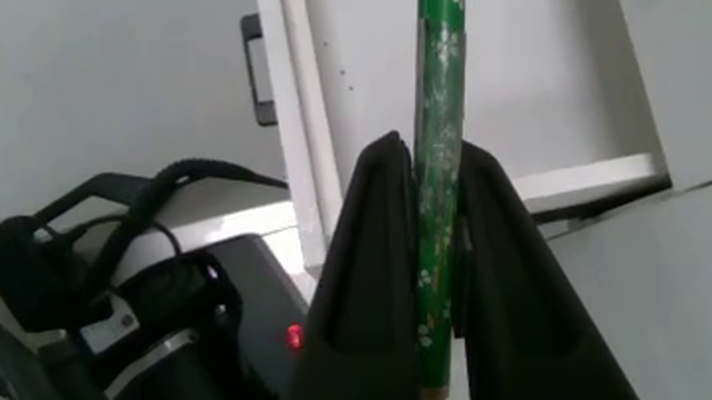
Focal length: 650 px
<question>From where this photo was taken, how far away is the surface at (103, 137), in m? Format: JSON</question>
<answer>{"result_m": 1.023}</answer>
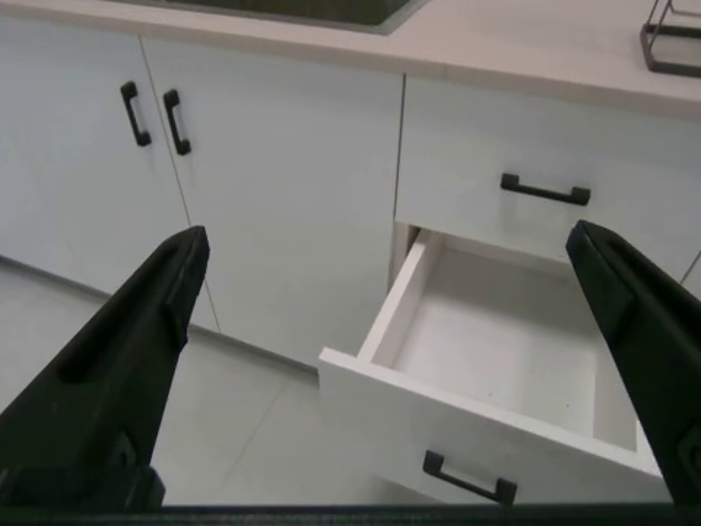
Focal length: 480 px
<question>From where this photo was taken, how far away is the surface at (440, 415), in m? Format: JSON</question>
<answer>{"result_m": 0.483}</answer>
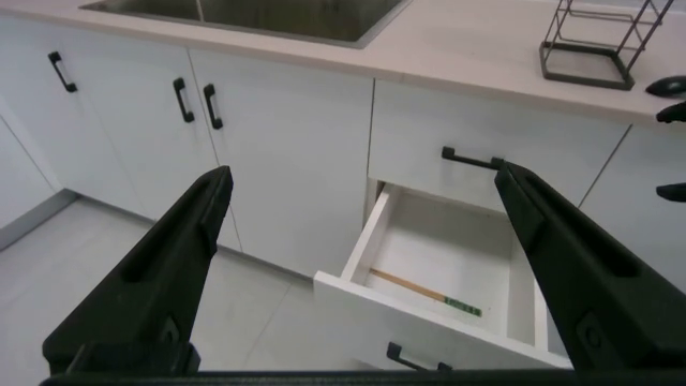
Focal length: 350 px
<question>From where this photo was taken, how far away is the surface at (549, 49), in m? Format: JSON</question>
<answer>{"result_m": 0.575}</answer>
